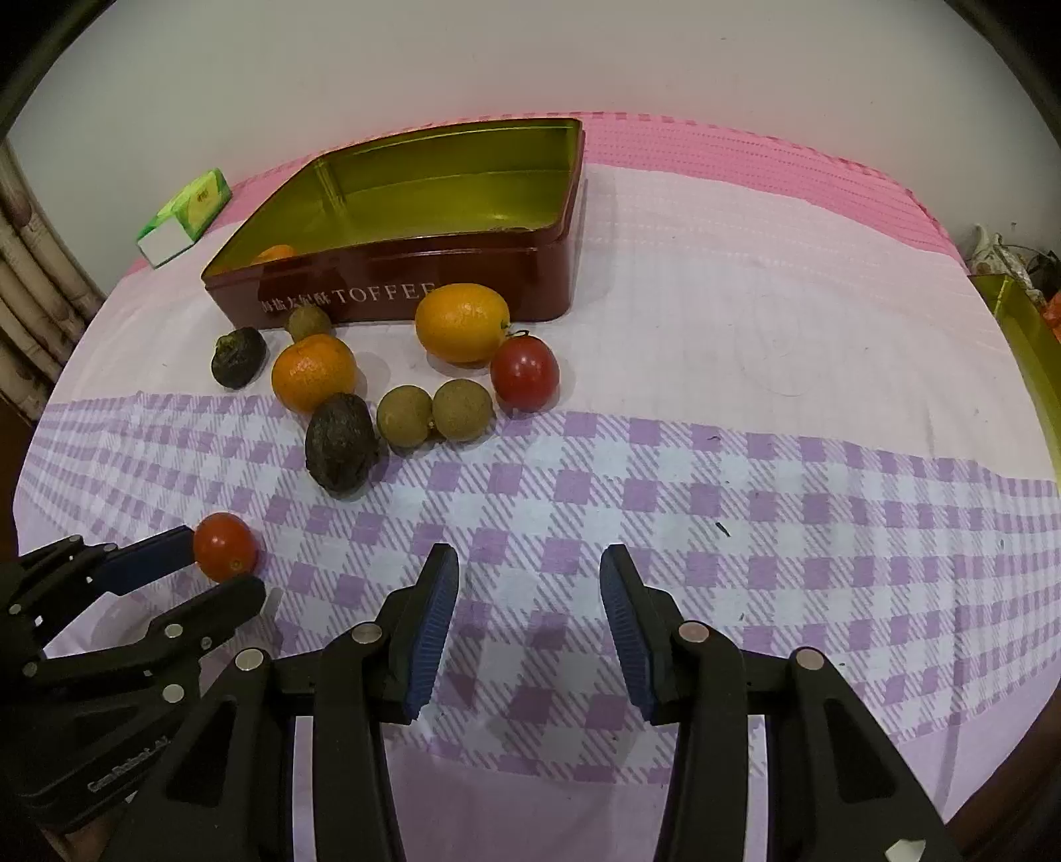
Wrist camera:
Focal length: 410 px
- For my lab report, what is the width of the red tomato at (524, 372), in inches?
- Around 1.1 in.
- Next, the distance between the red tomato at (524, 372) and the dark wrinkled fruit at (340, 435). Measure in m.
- Around 0.073 m.
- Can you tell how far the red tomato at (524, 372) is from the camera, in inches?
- Around 6.0 in.
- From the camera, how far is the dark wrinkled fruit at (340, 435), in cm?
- Around 14.1 cm.
